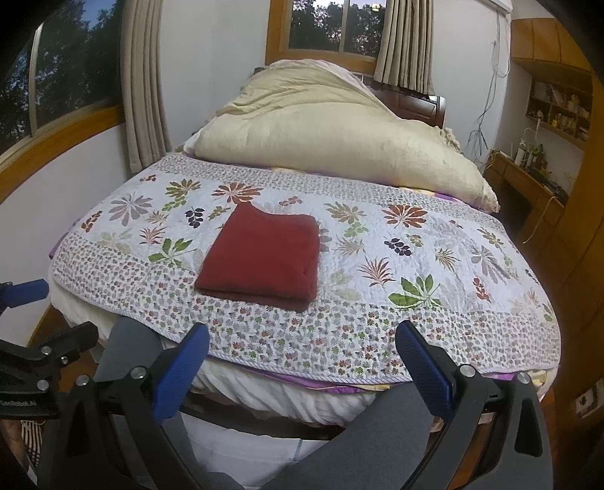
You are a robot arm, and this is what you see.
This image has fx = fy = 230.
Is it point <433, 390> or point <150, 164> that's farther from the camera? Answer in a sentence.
The farther one is point <150, 164>.
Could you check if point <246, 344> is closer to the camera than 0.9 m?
yes
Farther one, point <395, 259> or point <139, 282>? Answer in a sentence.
Point <395, 259> lies farther out.
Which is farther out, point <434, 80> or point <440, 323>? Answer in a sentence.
Point <434, 80> sits farther back.
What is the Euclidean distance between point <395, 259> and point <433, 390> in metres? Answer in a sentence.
That's roughly 0.527 m.
